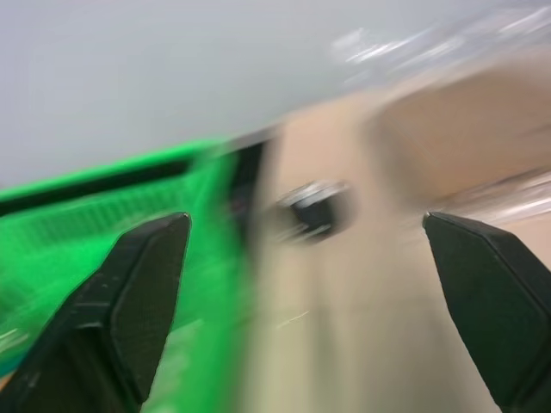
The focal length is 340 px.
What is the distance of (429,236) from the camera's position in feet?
0.32

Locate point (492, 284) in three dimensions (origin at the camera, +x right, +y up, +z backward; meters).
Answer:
(0.044, -0.016, -0.069)

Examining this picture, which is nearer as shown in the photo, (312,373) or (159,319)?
(159,319)

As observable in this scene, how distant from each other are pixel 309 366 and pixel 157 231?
192mm

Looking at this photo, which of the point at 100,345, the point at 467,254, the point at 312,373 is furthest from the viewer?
the point at 312,373

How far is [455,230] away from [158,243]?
0.232 ft

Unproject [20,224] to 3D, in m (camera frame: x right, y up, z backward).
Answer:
(-0.214, -0.014, -0.282)

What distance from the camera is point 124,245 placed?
6.9 cm

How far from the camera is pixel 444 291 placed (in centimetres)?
9.0

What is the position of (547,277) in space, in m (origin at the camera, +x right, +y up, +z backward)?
(0.050, -0.013, -0.061)

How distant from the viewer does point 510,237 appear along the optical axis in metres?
0.07

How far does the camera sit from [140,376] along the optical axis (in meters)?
0.06

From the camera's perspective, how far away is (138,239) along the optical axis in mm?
71

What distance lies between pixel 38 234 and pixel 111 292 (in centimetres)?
28.5

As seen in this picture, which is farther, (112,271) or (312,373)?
(312,373)

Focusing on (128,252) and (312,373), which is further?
(312,373)

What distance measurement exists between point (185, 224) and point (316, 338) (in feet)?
0.59

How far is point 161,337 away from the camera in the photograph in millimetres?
75

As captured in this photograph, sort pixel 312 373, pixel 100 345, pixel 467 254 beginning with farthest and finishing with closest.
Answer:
1. pixel 312 373
2. pixel 467 254
3. pixel 100 345

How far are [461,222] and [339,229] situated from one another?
22.2 centimetres

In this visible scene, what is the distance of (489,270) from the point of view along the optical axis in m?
0.07

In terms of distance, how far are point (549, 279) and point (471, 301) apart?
0.71 inches

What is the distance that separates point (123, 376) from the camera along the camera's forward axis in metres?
0.06
